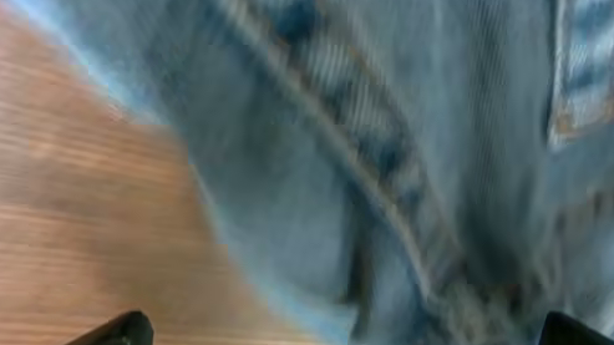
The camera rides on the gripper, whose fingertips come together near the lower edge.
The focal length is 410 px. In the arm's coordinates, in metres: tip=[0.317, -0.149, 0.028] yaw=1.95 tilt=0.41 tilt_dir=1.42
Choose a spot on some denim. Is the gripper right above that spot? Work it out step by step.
Denim: at (460, 126)
Going straight down, the gripper lands at: (300, 222)
Gap right in the image: about 0.052 m
Gap up in the image: about 0.026 m
Image right, in the arm's axes = (cos(yaw), sin(yaw)) = (cos(1.95), sin(1.95)) = (-0.370, 0.929)
Image up, in the arm's axes = (-sin(yaw), cos(yaw)) = (-0.929, -0.370)
Move = gap right * image right + gap up * image up = 0.052 * (-0.370, 0.929) + 0.026 * (-0.929, -0.370) = (-0.043, 0.039) m
Goal = tip + move = (0.317, -0.149) + (-0.043, 0.039) = (0.274, -0.110) m
Length of the move = sqrt((-0.043)^2 + 0.039^2) = 0.058 m
Lined up (within 0.02 m)? 0.058 >= 0.02, so no
